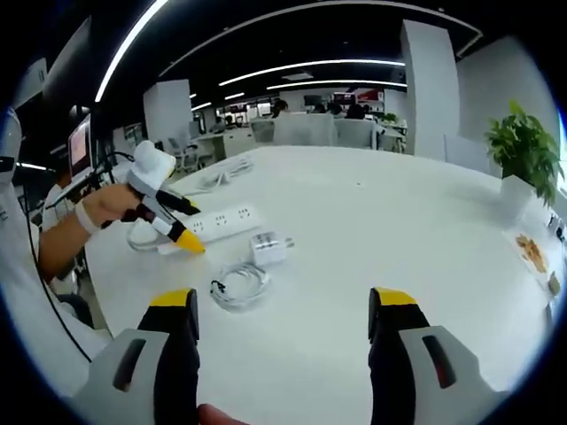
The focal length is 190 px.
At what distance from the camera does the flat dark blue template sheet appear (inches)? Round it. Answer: not found
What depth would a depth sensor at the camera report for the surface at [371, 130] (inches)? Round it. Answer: 61
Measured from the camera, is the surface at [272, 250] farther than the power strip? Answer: no
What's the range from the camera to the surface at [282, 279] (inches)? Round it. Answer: 9
